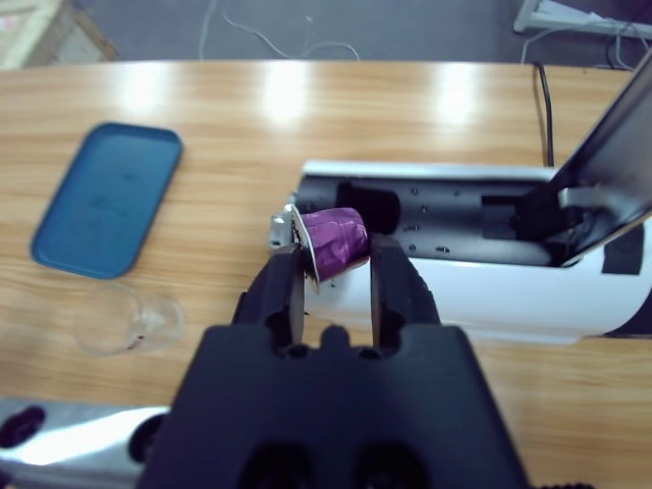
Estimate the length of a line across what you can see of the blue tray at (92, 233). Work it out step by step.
True span ≈ 23.5 cm
Edges: (73, 272), (140, 126)
Span in pixels = sqrt((140 - 73)^2 + (272 - 126)^2) = 161 px
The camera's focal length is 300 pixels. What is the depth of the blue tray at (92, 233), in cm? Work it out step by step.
Depth = focal length * true span / span in pixels = 300 * 23.5 / 161 = 43.8 cm
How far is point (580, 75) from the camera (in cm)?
43.9
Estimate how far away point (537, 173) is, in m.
0.171
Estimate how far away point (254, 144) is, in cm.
44.7
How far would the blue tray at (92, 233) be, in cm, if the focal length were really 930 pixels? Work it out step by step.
Depth = focal length * true span / span in pixels = 930 * 23.5 / 161 = 135.7 cm
